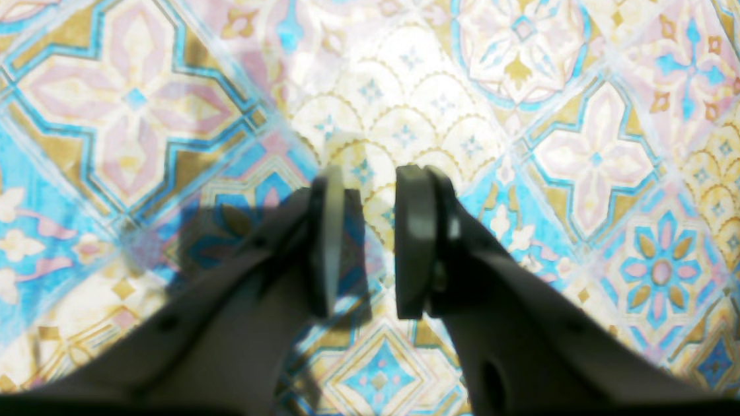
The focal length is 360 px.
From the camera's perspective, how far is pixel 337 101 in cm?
17.9

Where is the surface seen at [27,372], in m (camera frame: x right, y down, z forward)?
(-0.150, 0.072, 0.159)

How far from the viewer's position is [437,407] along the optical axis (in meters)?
0.199

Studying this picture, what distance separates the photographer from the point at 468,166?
195 mm

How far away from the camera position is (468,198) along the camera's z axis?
196 mm

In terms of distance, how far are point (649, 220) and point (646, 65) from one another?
0.096m

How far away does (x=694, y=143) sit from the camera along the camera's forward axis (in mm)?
225

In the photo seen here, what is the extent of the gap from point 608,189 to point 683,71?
0.094 meters

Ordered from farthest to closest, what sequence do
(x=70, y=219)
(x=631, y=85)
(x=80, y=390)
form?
(x=631, y=85) → (x=70, y=219) → (x=80, y=390)

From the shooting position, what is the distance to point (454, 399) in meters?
0.201

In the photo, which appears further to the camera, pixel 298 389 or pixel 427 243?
pixel 298 389

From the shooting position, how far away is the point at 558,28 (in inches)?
7.88

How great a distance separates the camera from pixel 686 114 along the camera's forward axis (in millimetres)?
223

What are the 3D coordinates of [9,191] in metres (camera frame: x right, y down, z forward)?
(-0.152, -0.007, 0.154)

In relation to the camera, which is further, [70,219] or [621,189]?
[621,189]

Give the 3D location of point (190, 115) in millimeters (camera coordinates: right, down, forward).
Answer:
(-81, -42, 166)

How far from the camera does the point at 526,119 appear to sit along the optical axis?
0.656ft

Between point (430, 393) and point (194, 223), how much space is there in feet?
0.501

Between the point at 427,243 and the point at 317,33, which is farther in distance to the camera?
the point at 317,33

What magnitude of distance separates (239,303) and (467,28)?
0.182m

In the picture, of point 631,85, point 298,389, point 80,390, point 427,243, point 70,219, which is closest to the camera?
point 80,390

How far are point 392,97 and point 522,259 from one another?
11.7 centimetres

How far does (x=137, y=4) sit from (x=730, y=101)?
1.157ft
